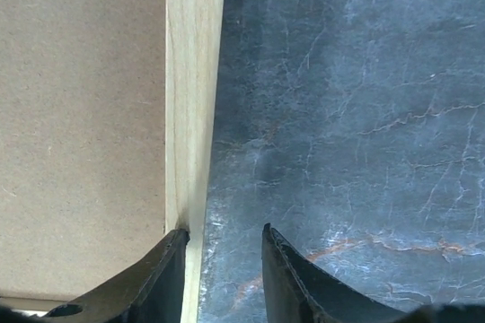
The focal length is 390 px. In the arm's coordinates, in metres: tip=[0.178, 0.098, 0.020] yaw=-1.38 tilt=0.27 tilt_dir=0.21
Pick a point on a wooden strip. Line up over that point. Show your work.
Wooden strip: pixel (196, 48)
Going straight down, the gripper lands at: (223, 208)
Offset right in the picture ≈ -0.007 m
Offset up in the picture ≈ 0.069 m
Picture right, in the arm's axes = (cos(yaw), sin(yaw)) = (cos(-1.38), sin(-1.38)) = (0.190, -0.982)
Picture up, in the arm's axes = (-sin(yaw), cos(yaw)) = (0.982, 0.190)
Move = offset right × picture right + offset up × picture up = -0.007 × (0.190, -0.982) + 0.069 × (0.982, 0.190) = (0.066, 0.020) m
Target = tip + move = (0.178, 0.098) + (0.066, 0.020) = (0.244, 0.118) m
Distance to move = √(0.066² + 0.020²) = 0.069 m
Already lined up (within 0.02 m)? 0.069 ≥ 0.02, so no
